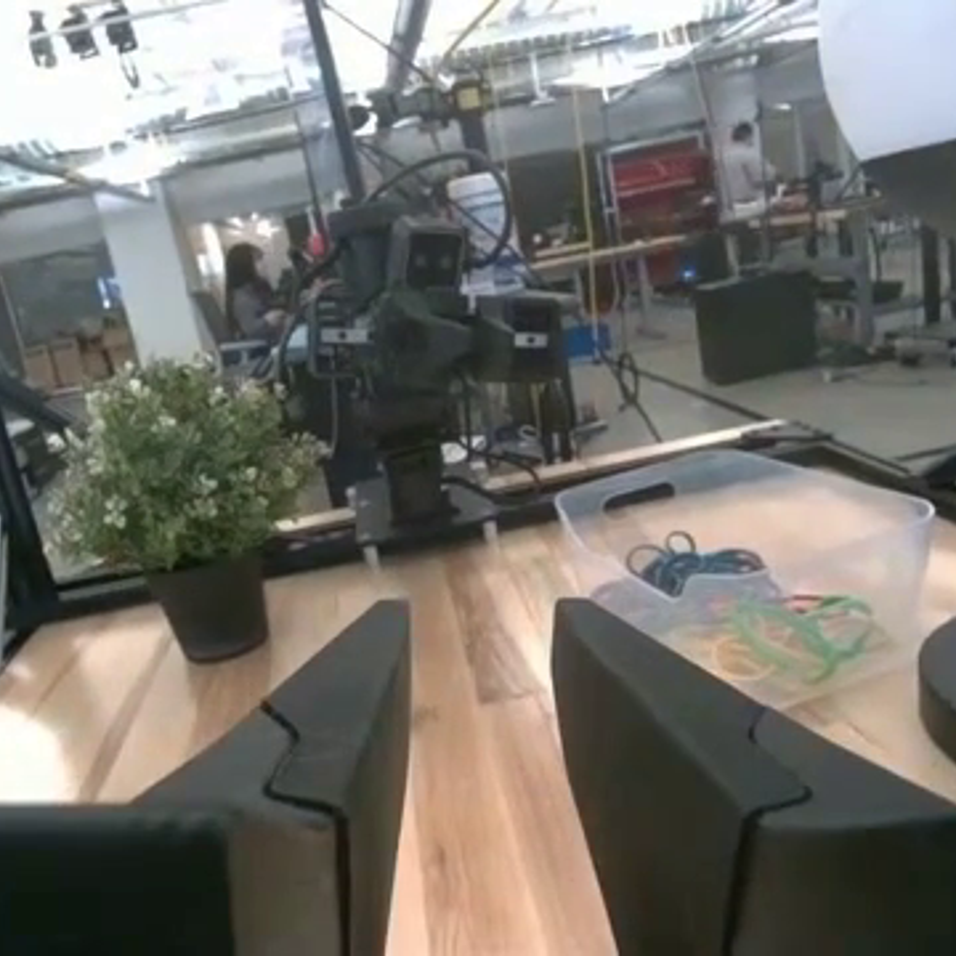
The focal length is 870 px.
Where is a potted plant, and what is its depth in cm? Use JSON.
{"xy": [189, 468], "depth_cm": 54.8}
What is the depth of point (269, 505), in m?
0.571
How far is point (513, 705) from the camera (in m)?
0.489
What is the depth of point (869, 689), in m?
0.437
